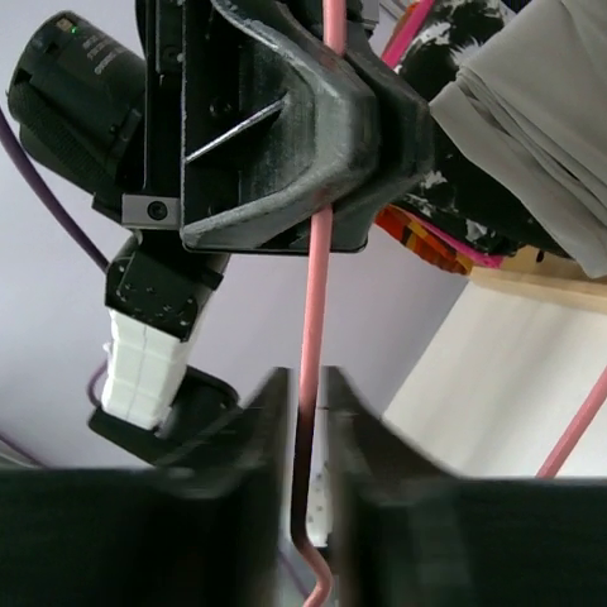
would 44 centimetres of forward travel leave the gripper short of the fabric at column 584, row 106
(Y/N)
N

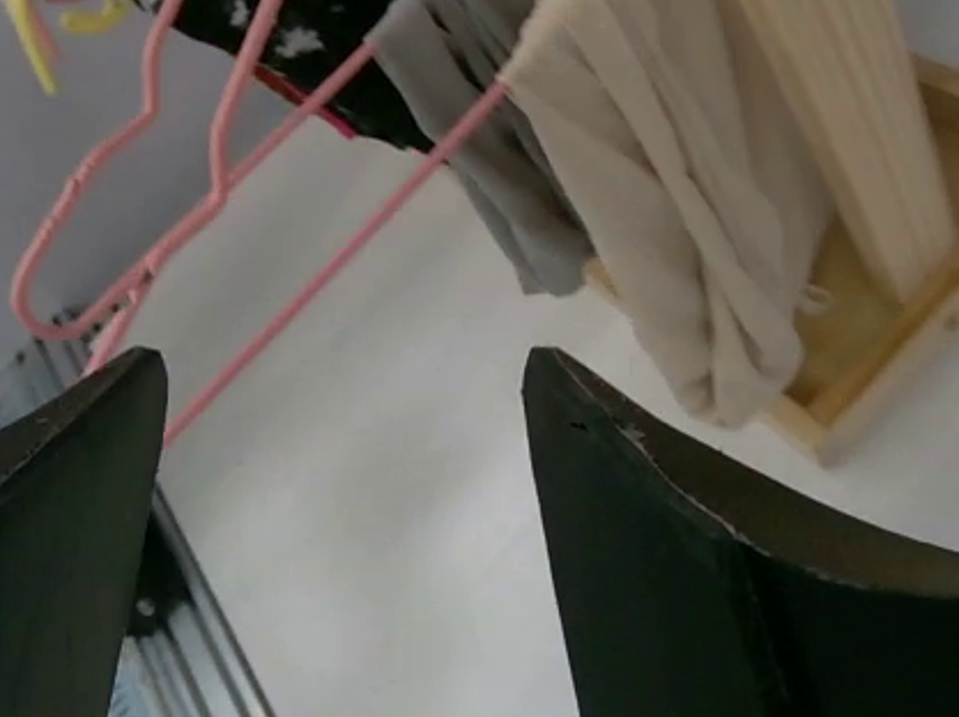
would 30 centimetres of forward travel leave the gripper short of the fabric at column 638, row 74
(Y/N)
N

